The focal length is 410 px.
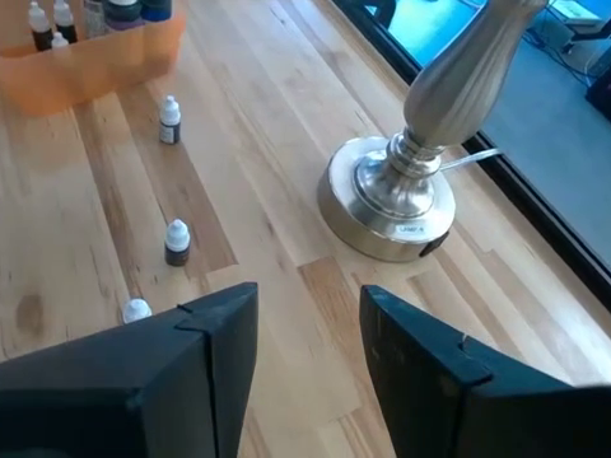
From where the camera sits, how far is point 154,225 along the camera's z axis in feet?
1.094

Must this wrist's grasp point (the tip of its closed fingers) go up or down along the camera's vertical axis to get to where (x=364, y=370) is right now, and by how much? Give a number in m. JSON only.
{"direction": "down", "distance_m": 0.089}

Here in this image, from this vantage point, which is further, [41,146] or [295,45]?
[295,45]

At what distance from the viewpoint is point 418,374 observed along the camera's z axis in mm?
74

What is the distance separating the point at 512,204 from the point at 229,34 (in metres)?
0.394

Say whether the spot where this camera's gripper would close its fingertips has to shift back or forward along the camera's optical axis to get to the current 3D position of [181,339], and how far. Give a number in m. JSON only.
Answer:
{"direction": "back", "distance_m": 0.049}

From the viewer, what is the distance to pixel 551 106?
2614 mm

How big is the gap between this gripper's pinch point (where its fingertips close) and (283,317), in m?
0.217

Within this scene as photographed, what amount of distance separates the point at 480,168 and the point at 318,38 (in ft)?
0.902

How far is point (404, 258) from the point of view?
374mm

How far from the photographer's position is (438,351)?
0.230 feet

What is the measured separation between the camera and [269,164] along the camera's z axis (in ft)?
1.332

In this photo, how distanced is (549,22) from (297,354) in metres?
3.400

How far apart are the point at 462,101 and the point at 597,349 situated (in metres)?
0.271

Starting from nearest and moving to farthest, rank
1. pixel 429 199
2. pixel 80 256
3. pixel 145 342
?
1. pixel 145 342
2. pixel 80 256
3. pixel 429 199

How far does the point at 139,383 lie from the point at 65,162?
1.193 feet

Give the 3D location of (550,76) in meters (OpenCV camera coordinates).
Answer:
(1.610, -1.005, 2.818)

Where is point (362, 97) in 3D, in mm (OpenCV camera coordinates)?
(69, -162, 513)

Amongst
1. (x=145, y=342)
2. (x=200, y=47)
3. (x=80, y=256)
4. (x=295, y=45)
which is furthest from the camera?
(x=295, y=45)

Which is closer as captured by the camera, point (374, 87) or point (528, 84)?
point (374, 87)

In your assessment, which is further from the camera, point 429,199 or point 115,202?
point 429,199

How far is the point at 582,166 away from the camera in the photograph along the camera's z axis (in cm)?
234.7

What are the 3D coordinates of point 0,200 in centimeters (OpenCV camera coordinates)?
(-24.1, -2.3, 30.7)

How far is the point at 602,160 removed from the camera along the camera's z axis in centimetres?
243.5

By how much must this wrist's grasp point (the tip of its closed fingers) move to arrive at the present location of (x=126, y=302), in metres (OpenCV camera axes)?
(-0.133, 0.035, 0.182)

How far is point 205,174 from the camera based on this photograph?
37.8 centimetres

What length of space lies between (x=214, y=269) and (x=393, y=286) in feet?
0.509
